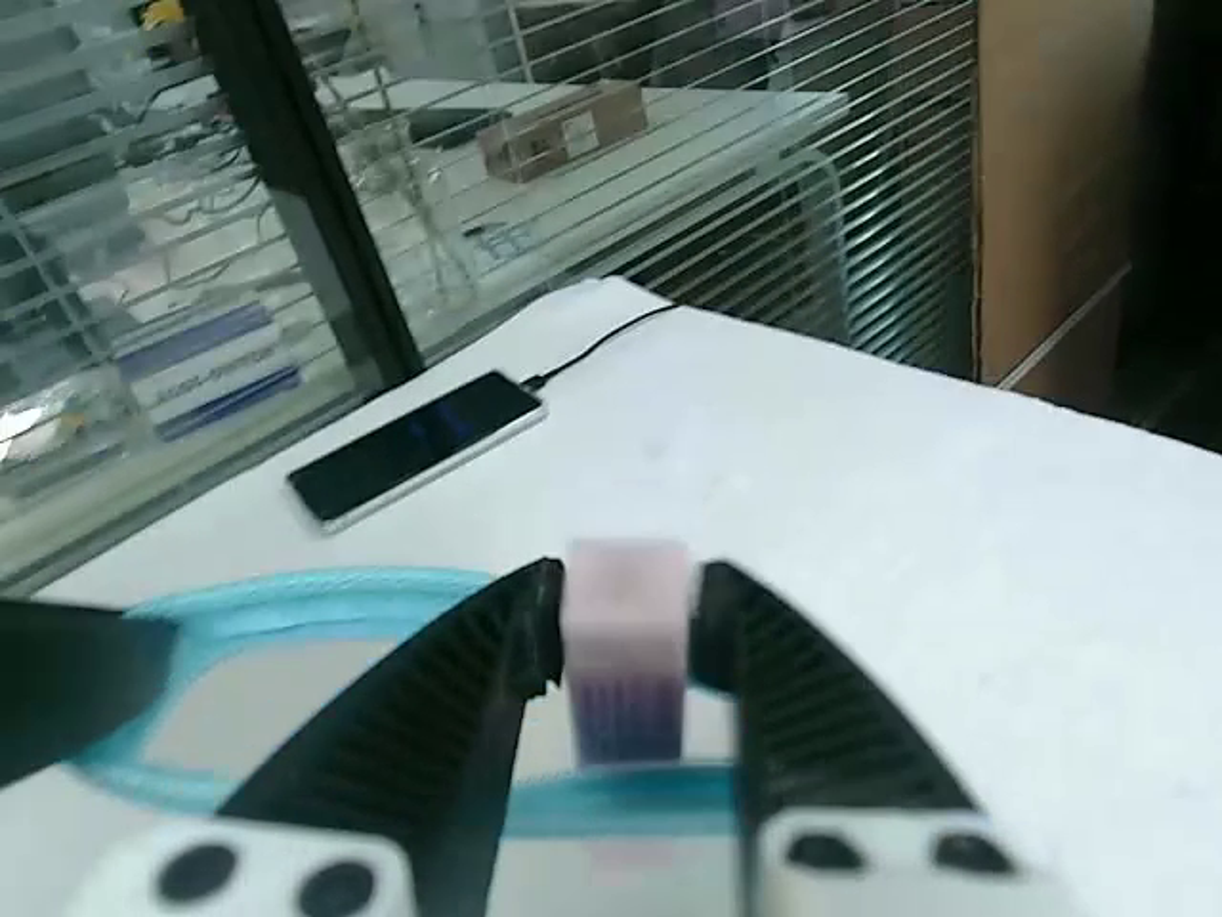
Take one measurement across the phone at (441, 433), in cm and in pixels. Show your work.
Actual size ≈ 17.7 cm
Edge pixels: (304, 504), (543, 381)
Apparent size = √((543 − 304)² + (504 − 381)²) = 269 px
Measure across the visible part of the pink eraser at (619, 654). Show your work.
Actual size ≈ 1.8 cm
Edge pixels: (564, 654), (688, 654)
Apparent size = 688 − 564 = 124 px
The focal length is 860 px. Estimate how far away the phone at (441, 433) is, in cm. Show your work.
Depth = focal length × actual size / apparent size = 860 × 17.7 / 269 = 56.6 cm
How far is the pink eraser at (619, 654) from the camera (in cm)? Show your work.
Depth = focal length × actual size / apparent size = 860 × 1.8 / 124 = 12.5 cm
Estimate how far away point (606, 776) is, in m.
0.138
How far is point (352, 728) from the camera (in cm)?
9.4
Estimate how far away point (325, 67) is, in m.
0.624
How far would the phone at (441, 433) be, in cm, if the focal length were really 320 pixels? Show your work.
Depth = focal length × actual size / apparent size = 320 × 17.7 / 269 = 21.1 cm
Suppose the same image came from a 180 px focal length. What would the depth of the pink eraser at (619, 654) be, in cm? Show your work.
Depth = focal length × actual size / apparent size = 180 × 1.8 / 124 = 2.6 cm
